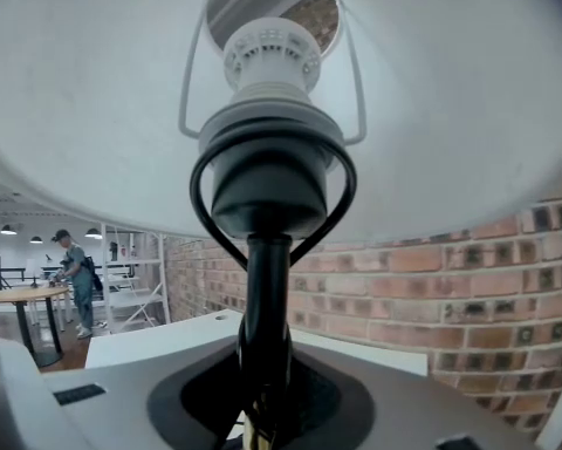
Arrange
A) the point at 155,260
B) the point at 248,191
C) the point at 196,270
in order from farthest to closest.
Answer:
the point at 155,260 → the point at 196,270 → the point at 248,191

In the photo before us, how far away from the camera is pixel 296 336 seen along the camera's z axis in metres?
0.478

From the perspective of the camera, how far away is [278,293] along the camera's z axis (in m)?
0.074

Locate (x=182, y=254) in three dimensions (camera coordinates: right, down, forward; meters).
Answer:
(-0.780, 0.225, 1.245)

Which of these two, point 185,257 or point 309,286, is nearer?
point 309,286

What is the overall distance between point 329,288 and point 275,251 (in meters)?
0.459

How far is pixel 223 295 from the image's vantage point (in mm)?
827

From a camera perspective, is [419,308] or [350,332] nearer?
[419,308]

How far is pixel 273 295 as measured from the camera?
7.3 cm

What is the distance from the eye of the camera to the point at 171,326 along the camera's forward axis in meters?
0.538

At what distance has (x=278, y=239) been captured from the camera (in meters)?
0.075

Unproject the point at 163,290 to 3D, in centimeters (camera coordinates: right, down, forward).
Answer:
(-120.8, 65.2, 149.4)

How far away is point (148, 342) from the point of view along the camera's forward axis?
388 mm

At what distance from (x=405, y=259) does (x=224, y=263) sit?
75.4 cm

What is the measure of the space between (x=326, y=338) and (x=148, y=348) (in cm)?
54.0

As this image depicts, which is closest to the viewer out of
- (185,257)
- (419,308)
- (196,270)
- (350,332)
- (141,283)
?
(419,308)

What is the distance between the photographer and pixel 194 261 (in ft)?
3.534

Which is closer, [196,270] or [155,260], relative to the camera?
[196,270]

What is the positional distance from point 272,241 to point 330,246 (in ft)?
1.453

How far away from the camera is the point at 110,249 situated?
128.1 centimetres

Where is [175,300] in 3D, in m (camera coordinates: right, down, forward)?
(-0.988, 0.695, 1.373)

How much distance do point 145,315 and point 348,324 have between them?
205.8cm

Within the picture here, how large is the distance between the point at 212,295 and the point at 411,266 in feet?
3.063
